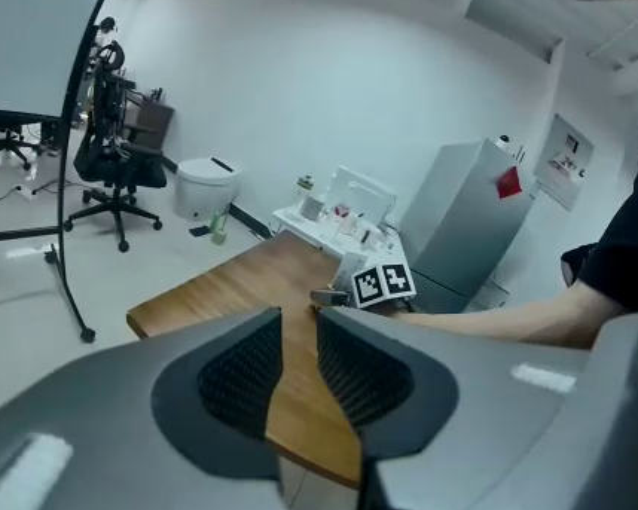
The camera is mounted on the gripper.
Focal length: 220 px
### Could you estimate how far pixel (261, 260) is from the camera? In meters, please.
Its depth is about 0.61 meters.

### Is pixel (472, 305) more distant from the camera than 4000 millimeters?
no

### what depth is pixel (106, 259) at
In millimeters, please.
I'd estimate 1098 millimeters.

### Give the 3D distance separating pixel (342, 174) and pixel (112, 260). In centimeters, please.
Roughly 151 centimeters in a straight line.

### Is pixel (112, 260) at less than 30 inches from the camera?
no

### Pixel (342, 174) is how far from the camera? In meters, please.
Its depth is about 1.05 meters.

